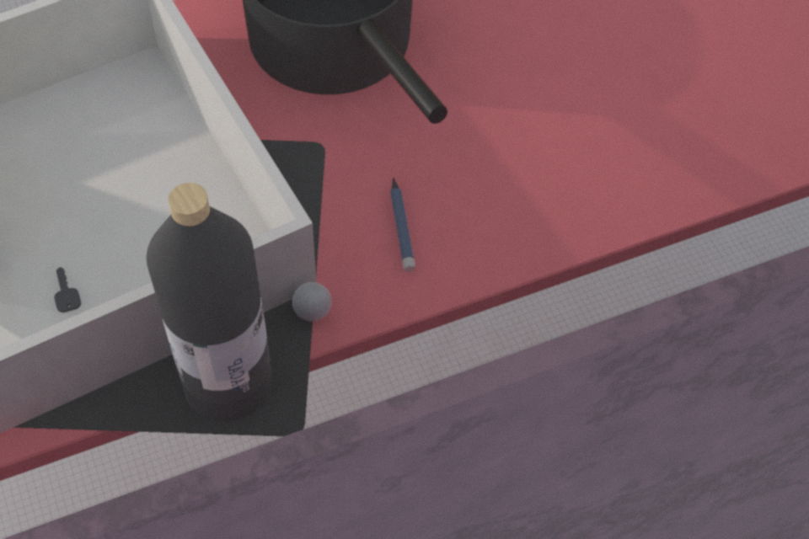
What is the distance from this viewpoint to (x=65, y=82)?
136.5cm

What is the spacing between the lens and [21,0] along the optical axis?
2639 mm

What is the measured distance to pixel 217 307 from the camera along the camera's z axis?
96.7 cm

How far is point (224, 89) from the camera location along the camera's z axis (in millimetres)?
1214

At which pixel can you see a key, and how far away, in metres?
(66,294), 1.210 metres

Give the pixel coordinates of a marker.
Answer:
[402,227]

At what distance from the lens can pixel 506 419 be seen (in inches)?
33.05

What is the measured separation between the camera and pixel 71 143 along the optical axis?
1.318 meters

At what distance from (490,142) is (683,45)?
28.5 cm

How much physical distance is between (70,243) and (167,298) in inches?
12.99

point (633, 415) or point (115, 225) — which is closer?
point (633, 415)

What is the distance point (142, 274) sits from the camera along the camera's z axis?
1230 millimetres

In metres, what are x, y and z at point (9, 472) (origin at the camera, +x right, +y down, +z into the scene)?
(-0.378, 0.195, 1.131)

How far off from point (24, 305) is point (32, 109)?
0.259 meters

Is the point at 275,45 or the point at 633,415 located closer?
the point at 633,415

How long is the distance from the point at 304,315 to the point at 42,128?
0.396m

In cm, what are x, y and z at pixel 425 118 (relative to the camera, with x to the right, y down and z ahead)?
(2.4, -17.4, 135.5)

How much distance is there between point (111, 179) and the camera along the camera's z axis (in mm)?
1293

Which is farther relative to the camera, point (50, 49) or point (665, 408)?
point (50, 49)
